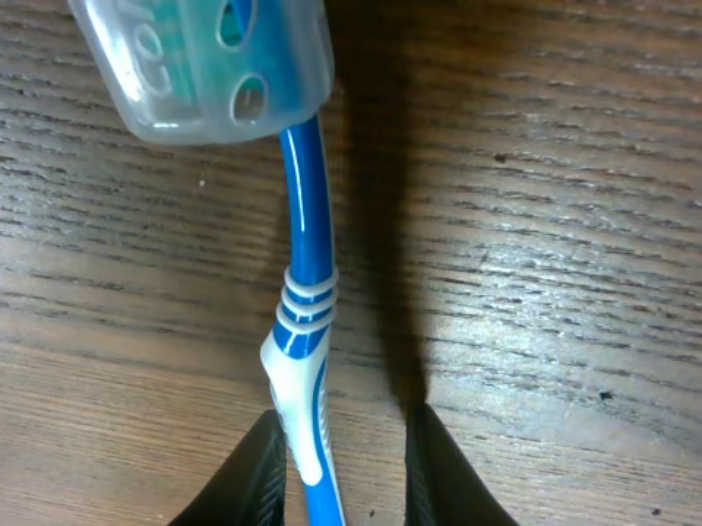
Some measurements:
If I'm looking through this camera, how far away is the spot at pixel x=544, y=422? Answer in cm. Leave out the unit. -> 9.7
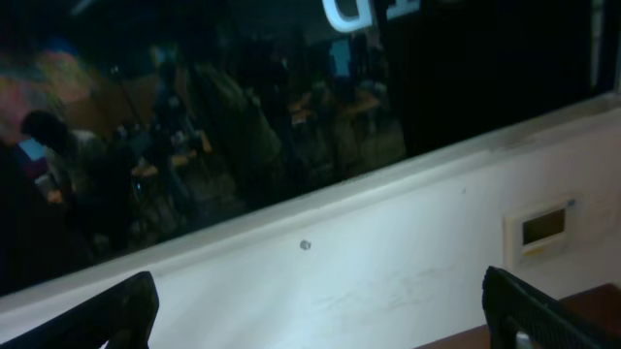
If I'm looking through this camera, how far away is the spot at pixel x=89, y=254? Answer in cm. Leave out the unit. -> 53.5
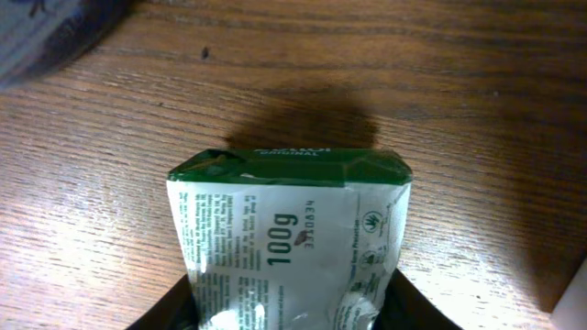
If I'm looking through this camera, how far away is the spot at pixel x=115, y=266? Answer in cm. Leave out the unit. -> 10.6
